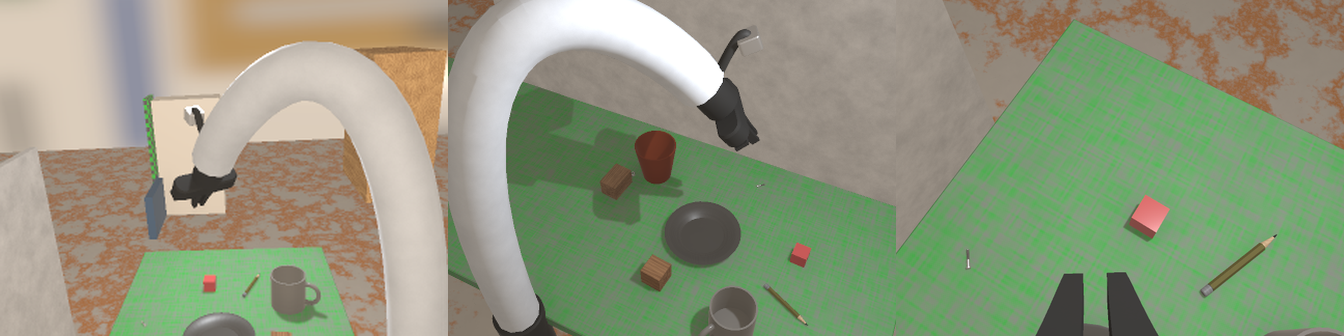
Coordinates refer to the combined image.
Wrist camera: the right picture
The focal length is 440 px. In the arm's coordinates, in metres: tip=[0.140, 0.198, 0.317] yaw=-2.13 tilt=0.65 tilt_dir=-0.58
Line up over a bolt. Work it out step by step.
Bolt: pixel (968, 259)
Spot straight below the gripper: (1091, 322)
Gap right in the image ≈ -0.124 m
Gap up in the image ≈ 0.063 m
Image right, in the arm's axes = (cos(yaw), sin(yaw)) = (cos(-2.13), sin(-2.13)) = (-0.531, -0.848)
Image up, in the arm's axes = (-sin(yaw), cos(yaw)) = (0.848, -0.531)
Move = gap right · image right + gap up · image up = -0.124 · (-0.531, -0.848) + 0.063 · (0.848, -0.531) = (0.119, 0.072) m
Goal = tip + move = (0.140, 0.198) + (0.119, 0.072) = (0.259, 0.270) m
Length of the move = √(0.119² + 0.072²) = 0.139 m
Lined up to begin with (within 0.02 m)? 0.139 ≥ 0.02, so no
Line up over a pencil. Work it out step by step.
Pencil: pixel (1236, 266)
Spot straight below the gripper: (1091, 322)
Gap right in the image ≈ 0.148 m
Gap up in the image ≈ 0.049 m
Image right, in the arm's axes = (cos(yaw), sin(yaw)) = (cos(-2.13), sin(-2.13)) = (-0.531, -0.848)
Image up, in the arm's axes = (-sin(yaw), cos(yaw)) = (0.848, -0.531)
Move = gap right · image right + gap up · image up = 0.148 · (-0.531, -0.848) + 0.049 · (0.848, -0.531) = (-0.037, -0.152) m
Goal = tip + move = (0.140, 0.198) + (-0.037, -0.152) = (0.103, 0.046) m
Length of the move = √((-0.037)² + (-0.152)²) = 0.156 m
Lined up to begin with (within 0.02 m)? 0.156 ≥ 0.02, so no
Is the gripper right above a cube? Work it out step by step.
Cube: pixel (1149, 216)
Spot straight below the gripper: (1091, 322)
Gap right in the image ≈ 0.060 m
Gap up in the image ≈ 0.098 m
Image right, in the arm's axes = (cos(yaw), sin(yaw)) = (cos(-2.13), sin(-2.13)) = (-0.531, -0.848)
Image up, in the arm's axes = (-sin(yaw), cos(yaw)) = (0.848, -0.531)
Move = gap right · image right + gap up · image up = 0.060 · (-0.531, -0.848) + 0.098 · (0.848, -0.531) = (0.051, -0.103) m
Goal = tip + move = (0.140, 0.198) + (0.051, -0.103) = (0.191, 0.095) m
Length of the move = √(0.051² + (-0.103)²) = 0.115 m
Lined up (within 0.02 m)? 0.115 ≥ 0.02, so no
